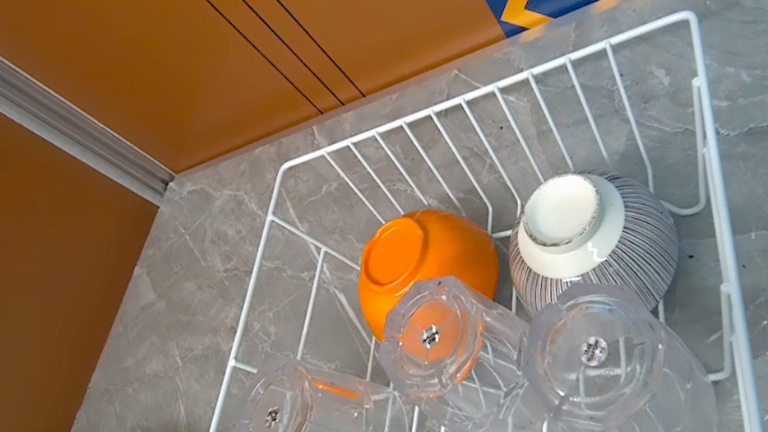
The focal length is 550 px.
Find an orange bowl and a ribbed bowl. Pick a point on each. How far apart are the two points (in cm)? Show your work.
Orange bowl: at (420, 247), depth ≈ 38.7 cm
Ribbed bowl: at (640, 264), depth ≈ 32.2 cm
Difference in the image plane ≈ 13.3 cm
Depth difference = 38.7 − 32.2 = 6.5 cm
Total distance = √(difference in the image plane² + depth difference²) = √(13.3² + 6.5²) = 14.8 cm
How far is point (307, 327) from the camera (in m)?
0.490
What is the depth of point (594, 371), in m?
0.250
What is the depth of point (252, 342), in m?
0.574
